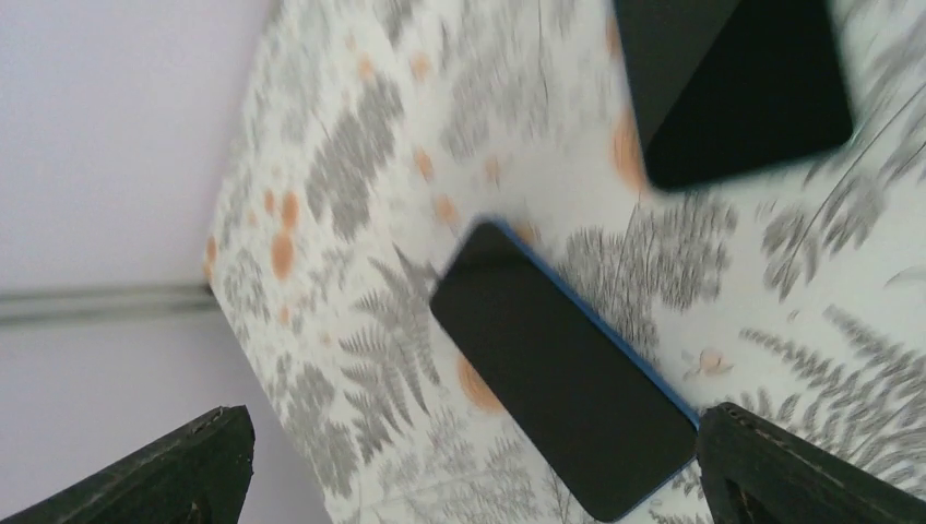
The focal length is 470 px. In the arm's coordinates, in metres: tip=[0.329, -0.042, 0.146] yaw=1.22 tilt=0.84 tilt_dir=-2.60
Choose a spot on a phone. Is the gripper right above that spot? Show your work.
Phone: pixel (608, 425)
Going straight down, the gripper lands at: (685, 355)
Error right in the image: about -0.033 m
Error up in the image: about -0.032 m
Image right, in the arm's axes = (cos(yaw), sin(yaw)) = (cos(1.22), sin(1.22)) = (0.344, 0.939)
Image up, in the arm's axes = (-sin(yaw), cos(yaw)) = (-0.939, 0.344)
Move = error right * image right + error up * image up = -0.033 * (0.344, 0.939) + (-0.032) * (-0.939, 0.344) = (0.019, -0.042) m
New position = tip + move = (0.329, -0.042) + (0.019, -0.042) = (0.348, -0.084) m
Length of the move = sqrt(0.019^2 + (-0.042)^2) = 0.046 m
Lined up (within 0.02 m)? 0.046 >= 0.02, so no
